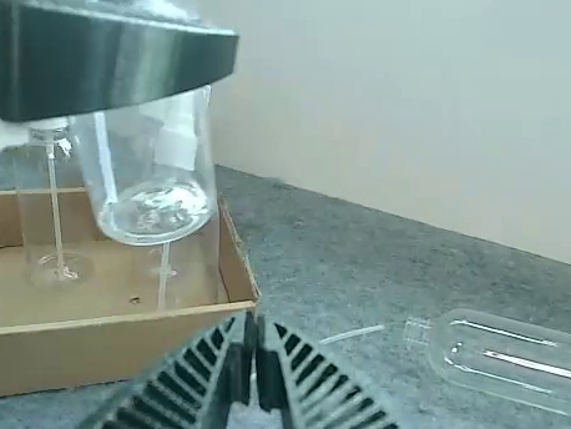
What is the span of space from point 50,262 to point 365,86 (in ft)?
0.887

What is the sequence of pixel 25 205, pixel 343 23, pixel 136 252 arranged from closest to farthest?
1. pixel 25 205
2. pixel 136 252
3. pixel 343 23

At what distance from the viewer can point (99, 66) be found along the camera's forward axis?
0.352 feet

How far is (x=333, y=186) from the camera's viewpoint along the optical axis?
505 millimetres

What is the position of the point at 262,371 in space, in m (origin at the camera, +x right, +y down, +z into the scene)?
(-0.005, 0.033, 0.117)

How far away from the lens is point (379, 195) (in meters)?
0.486

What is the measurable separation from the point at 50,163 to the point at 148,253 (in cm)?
8.4

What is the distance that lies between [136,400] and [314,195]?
0.420 m

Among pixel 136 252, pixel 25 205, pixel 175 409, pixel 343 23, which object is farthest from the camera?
pixel 343 23

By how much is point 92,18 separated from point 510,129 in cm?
37.5

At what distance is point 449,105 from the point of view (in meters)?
0.431

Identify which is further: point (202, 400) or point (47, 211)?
point (47, 211)

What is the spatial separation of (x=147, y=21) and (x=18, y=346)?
0.667 ft

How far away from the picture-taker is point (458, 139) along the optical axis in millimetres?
438

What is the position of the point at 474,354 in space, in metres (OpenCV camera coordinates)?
(0.111, 0.083, 0.329)

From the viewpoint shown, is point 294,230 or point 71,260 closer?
point 71,260

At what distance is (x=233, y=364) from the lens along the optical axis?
0.115 meters

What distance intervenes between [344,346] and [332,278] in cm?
7.0

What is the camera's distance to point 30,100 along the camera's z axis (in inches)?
4.07

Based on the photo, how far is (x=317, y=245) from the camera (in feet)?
1.413

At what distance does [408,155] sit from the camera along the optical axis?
0.461 m

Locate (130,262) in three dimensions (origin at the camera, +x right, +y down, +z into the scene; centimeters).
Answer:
(-10.7, 3.3, 39.0)

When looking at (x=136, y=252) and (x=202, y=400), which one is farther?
(x=136, y=252)
